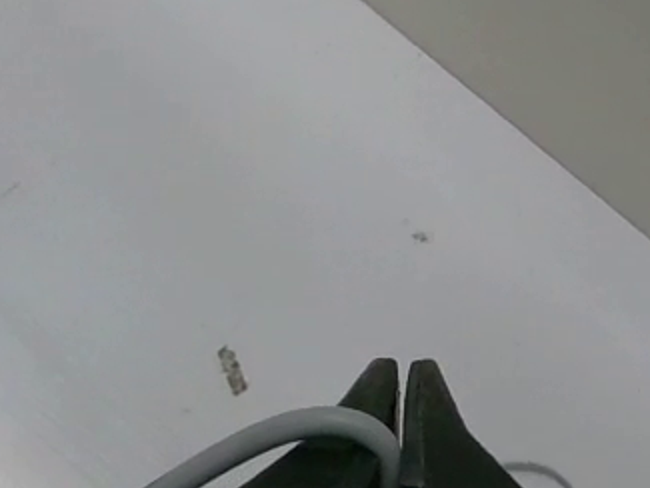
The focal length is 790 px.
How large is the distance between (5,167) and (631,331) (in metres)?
0.443

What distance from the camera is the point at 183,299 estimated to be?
50.0cm

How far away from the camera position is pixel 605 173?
603 mm

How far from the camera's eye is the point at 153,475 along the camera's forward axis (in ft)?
1.465

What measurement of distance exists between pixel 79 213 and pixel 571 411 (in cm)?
34.8

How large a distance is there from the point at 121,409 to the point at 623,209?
407 millimetres

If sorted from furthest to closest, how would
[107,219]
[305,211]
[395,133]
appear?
1. [395,133]
2. [305,211]
3. [107,219]

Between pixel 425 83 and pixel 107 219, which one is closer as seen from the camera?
pixel 107 219

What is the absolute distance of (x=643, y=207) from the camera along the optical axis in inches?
23.56

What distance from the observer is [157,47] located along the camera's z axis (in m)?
0.587

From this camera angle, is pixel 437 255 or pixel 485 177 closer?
pixel 437 255

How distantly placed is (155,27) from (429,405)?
53.2 cm

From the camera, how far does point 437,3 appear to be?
608mm

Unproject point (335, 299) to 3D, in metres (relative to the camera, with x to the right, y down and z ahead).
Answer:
(0.008, 0.037, 0.524)

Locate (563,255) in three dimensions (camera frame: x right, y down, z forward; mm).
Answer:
(182, 8, 586)

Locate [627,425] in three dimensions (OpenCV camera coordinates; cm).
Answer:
(21.3, 12.8, 52.9)

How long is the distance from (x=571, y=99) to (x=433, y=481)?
543 mm

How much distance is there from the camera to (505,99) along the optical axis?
24.65 inches

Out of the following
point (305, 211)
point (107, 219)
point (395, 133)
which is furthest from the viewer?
point (395, 133)

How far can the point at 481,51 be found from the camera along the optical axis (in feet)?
2.005

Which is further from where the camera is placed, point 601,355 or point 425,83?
point 425,83

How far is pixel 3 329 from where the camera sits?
0.467 m

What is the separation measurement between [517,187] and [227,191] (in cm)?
22.4
